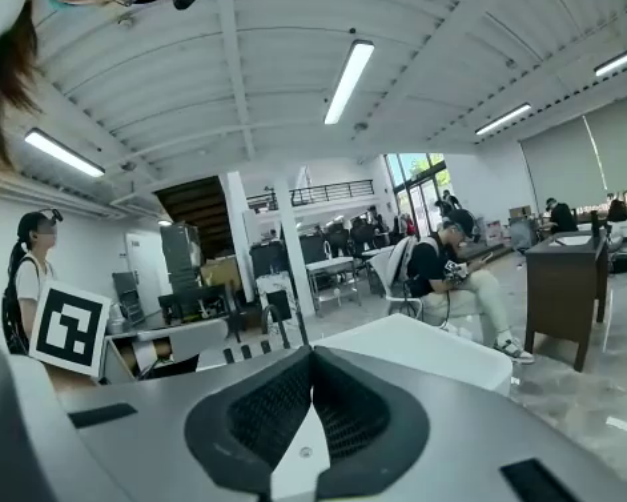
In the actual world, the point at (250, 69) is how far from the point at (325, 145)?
Approx. 1.99 metres
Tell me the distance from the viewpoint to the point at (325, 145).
Approx. 3.32 metres
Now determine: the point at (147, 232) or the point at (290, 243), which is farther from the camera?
The point at (147, 232)
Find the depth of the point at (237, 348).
Approx. 2.40 metres
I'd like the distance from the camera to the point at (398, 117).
Approx. 2.83 metres
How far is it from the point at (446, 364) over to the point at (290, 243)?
Approx. 2.75 metres
